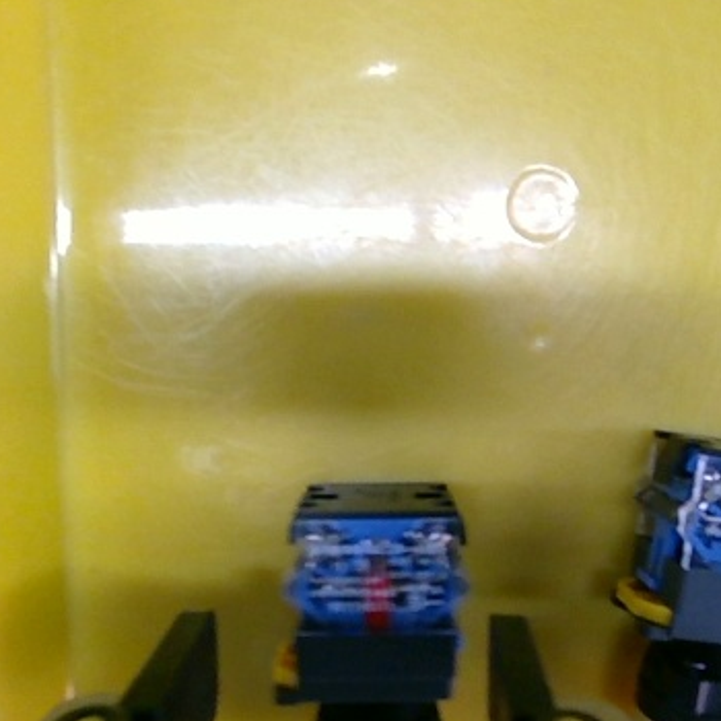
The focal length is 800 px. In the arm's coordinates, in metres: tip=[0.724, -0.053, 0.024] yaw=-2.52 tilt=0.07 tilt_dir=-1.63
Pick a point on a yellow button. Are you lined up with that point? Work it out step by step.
Yellow button: at (375, 584)
Going straight down, the gripper lands at: (356, 658)
Gap right in the picture ~ 0.004 m
Gap up in the picture ~ 0.017 m
Picture right, in the arm's axes = (cos(yaw), sin(yaw)) = (cos(-2.52), sin(-2.52)) = (-0.813, -0.582)
Picture up, in the arm's axes = (-sin(yaw), cos(yaw)) = (0.582, -0.813)
Move = gap right * picture right + gap up * picture up = 0.004 * (-0.813, -0.582) + 0.017 * (0.582, -0.813) = (0.007, -0.016) m
New position = tip + move = (0.724, -0.053) + (0.007, -0.016) = (0.731, -0.069) m
Length of the move = sqrt(0.007**2 + (-0.016)**2) = 0.017 m
Lined up (within 0.02 m)? 0.017 < 0.02, so yes
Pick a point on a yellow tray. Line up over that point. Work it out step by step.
Yellow tray: at (466, 180)
Going straight down, the gripper lands at: (356, 658)
Gap right in the picture ~ 0.026 m
Gap up in the picture ~ 0.100 m
Picture right, in the arm's axes = (cos(yaw), sin(yaw)) = (cos(-2.52), sin(-2.52)) = (-0.813, -0.582)
Picture up, in the arm's axes = (-sin(yaw), cos(yaw)) = (0.582, -0.813)
Move = gap right * picture right + gap up * picture up = 0.026 * (-0.813, -0.582) + 0.100 * (0.582, -0.813) = (0.037, -0.096) m
New position = tip + move = (0.724, -0.053) + (0.037, -0.096) = (0.761, -0.149) m
Length of the move = sqrt(0.037**2 + (-0.096)**2) = 0.103 m
Lined up before the move (within 0.02 m)? 0.103 >= 0.02, so no
